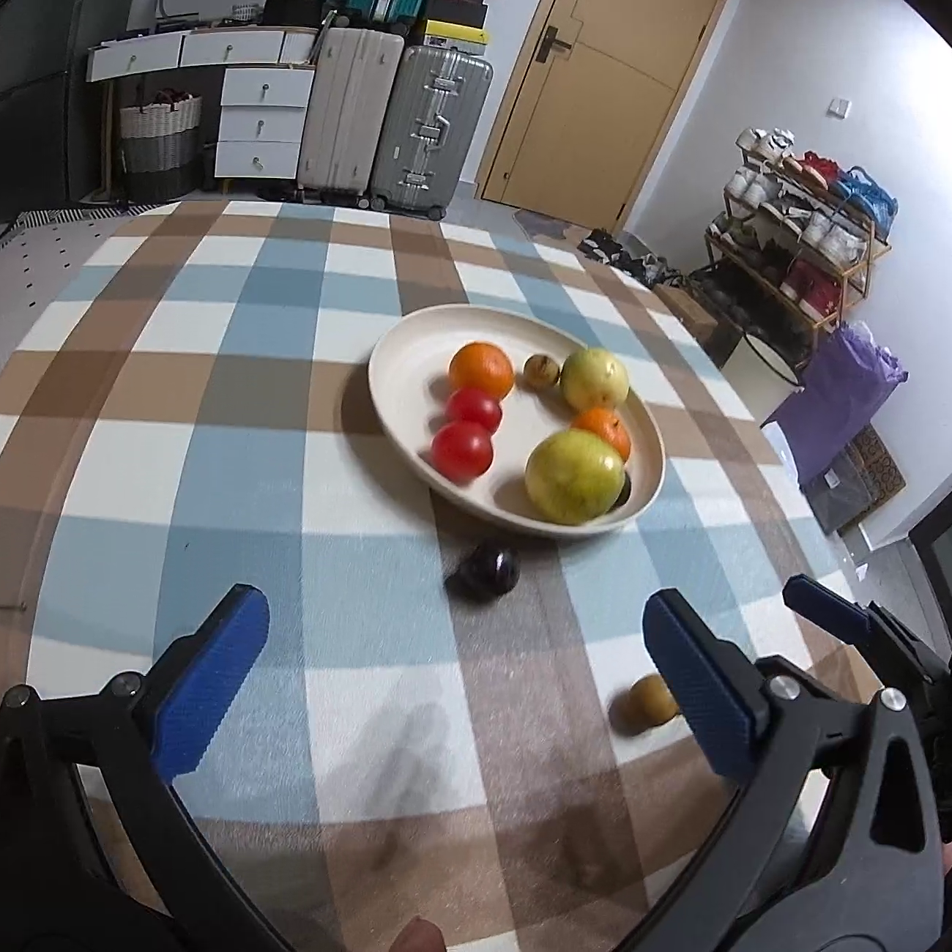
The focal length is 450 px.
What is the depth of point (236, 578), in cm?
21.9
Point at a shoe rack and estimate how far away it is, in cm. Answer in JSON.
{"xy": [734, 255], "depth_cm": 169.5}
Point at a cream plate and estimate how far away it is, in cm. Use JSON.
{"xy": [413, 355], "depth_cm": 36.8}
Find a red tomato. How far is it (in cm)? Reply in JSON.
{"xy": [461, 447], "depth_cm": 28.3}
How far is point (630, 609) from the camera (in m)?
0.28
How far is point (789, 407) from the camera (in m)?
1.43
